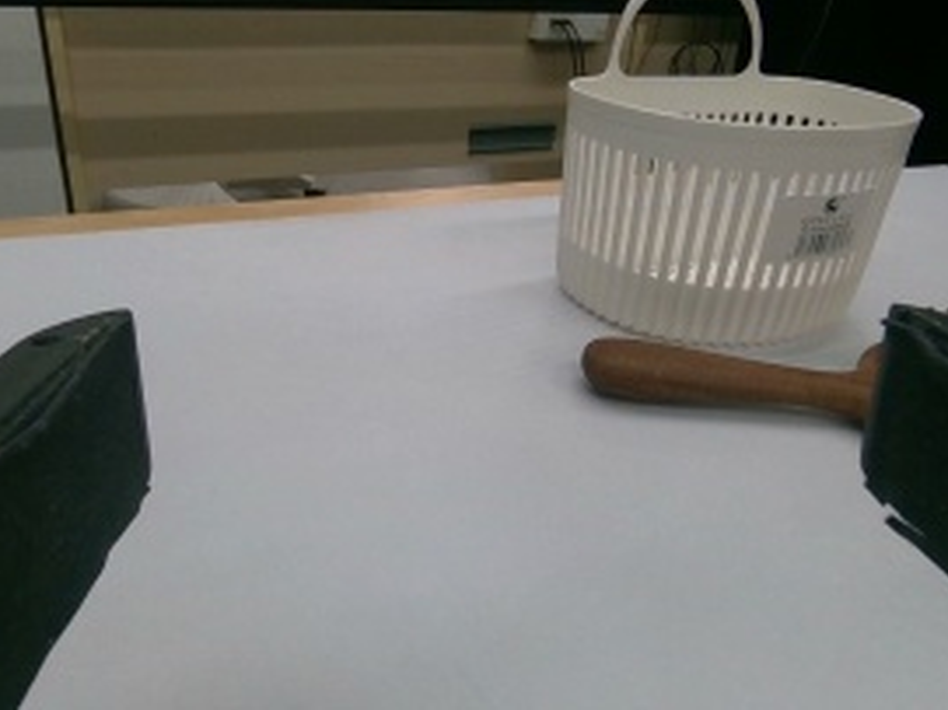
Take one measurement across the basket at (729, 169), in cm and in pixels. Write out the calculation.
Real span: about 14.5 cm
Edge pixels: (569, 109), (881, 224)
Apparent span = sqrt((881 - 569)^2 + (224 - 109)^2) = 333 px
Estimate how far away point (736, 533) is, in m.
0.231
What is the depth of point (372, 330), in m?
0.341
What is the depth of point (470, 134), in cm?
164.5
